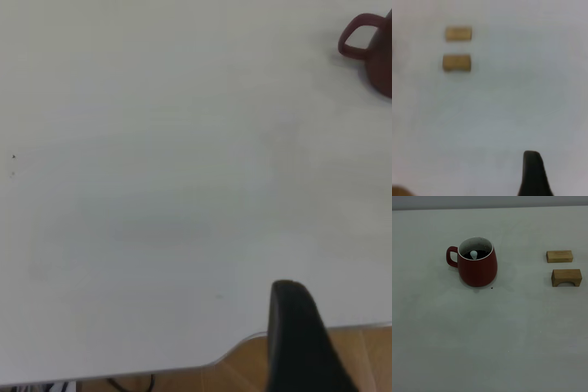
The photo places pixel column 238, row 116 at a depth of 0.572 metres.
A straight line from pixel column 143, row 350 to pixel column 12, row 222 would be 0.188 metres long.
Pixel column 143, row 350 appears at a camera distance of 0.456 metres.
